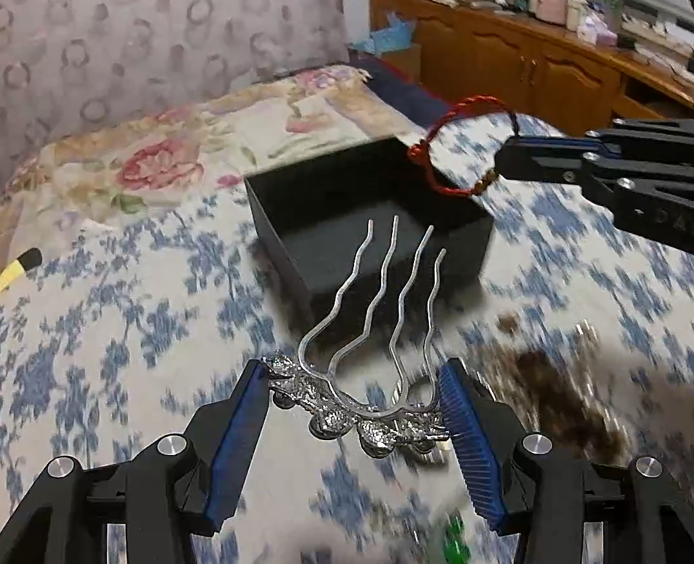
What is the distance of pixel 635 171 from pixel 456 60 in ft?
5.871

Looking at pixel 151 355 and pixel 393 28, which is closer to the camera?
pixel 151 355

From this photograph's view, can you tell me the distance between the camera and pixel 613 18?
1.073m

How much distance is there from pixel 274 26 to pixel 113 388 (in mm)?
2077

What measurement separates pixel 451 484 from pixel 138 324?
0.755 ft

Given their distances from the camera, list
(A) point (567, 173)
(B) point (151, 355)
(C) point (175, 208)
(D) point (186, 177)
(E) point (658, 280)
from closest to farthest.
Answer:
1. (A) point (567, 173)
2. (B) point (151, 355)
3. (E) point (658, 280)
4. (C) point (175, 208)
5. (D) point (186, 177)

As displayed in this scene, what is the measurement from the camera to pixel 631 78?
36.99 inches

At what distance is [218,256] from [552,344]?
0.836 ft

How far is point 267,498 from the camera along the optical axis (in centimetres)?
18.1

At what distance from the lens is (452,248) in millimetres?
231

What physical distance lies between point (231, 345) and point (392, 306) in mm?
105

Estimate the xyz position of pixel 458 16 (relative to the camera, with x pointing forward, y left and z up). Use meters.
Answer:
(1.430, -0.491, 1.178)

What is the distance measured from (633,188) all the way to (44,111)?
2186 millimetres

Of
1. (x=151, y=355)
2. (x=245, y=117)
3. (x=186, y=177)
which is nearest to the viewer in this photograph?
(x=151, y=355)

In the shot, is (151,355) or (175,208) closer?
(151,355)

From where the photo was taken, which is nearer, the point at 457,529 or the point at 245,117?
the point at 457,529

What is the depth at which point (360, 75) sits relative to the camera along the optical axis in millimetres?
1294

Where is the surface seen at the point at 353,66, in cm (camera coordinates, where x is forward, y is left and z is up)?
(136.2, -2.3, 82.1)

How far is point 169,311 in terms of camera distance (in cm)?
26.7

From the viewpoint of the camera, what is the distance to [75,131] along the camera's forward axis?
1.557 metres

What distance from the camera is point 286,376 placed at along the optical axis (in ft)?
0.391

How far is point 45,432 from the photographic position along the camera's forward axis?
197 millimetres

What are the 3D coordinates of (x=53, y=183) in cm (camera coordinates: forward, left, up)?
(89.3, 85.4, 27.5)
